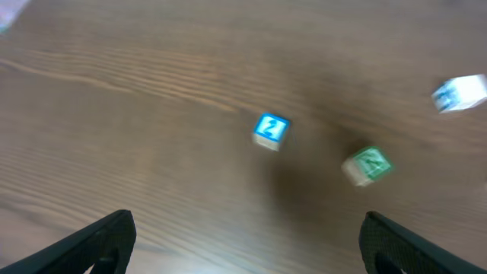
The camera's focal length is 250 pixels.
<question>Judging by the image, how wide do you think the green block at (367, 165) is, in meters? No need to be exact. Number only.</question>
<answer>0.05</answer>
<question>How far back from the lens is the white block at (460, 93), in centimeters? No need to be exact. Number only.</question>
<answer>27</answer>
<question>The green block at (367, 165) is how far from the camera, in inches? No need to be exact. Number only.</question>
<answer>10</answer>
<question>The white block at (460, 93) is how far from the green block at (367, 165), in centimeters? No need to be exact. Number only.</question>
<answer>14</answer>
